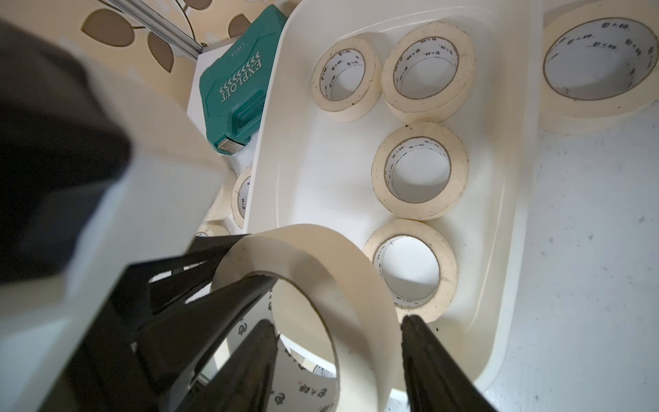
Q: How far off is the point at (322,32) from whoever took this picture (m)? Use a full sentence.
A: The camera sees the point at (322,32) at a depth of 0.370 m.
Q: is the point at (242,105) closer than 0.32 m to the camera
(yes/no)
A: No.
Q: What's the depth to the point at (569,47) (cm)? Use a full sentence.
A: Looking through the camera, the point at (569,47) is about 25.8 cm away.
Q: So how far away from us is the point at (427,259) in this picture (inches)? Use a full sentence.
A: From the lens, the point at (427,259) is about 11.7 in away.
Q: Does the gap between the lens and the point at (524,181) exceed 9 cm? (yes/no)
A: Yes.
